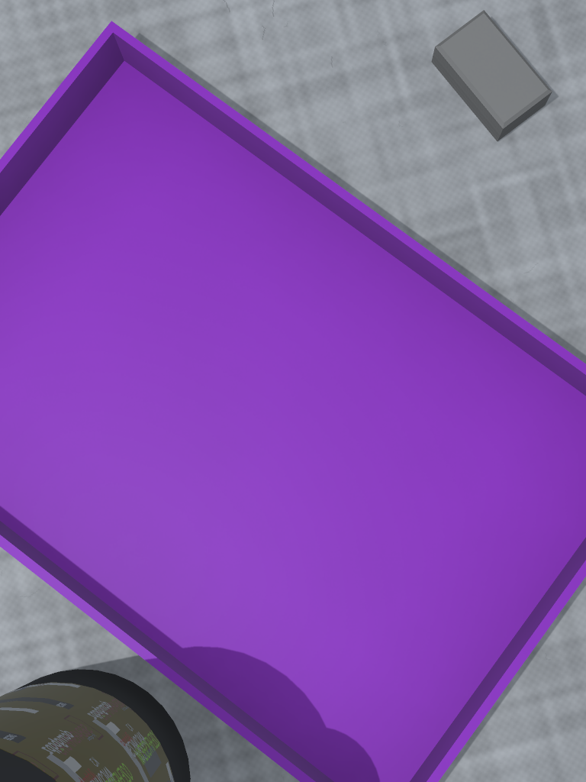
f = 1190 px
The z-distance from the camera to the surface at (448, 476) is 41.4 centimetres.
From the viewpoint of this photo, the surface at (233, 486) is 41.5 centimetres away.
The distance between the camera and the surface at (566, 752) comes out to 40.4 centimetres.
